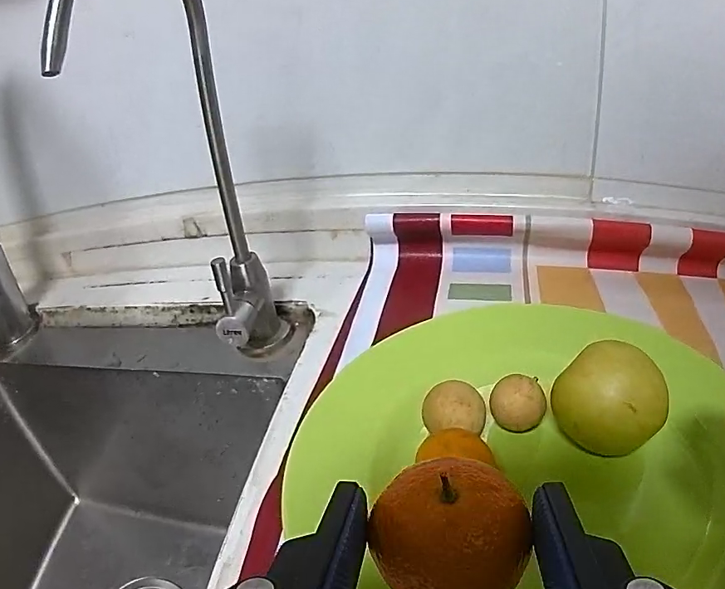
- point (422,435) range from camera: 218 mm.
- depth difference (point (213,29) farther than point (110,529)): 98 mm.
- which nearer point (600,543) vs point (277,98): Point (600,543).
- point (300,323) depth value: 337 mm.
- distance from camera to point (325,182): 375 mm.
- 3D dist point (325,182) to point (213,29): 147 mm.
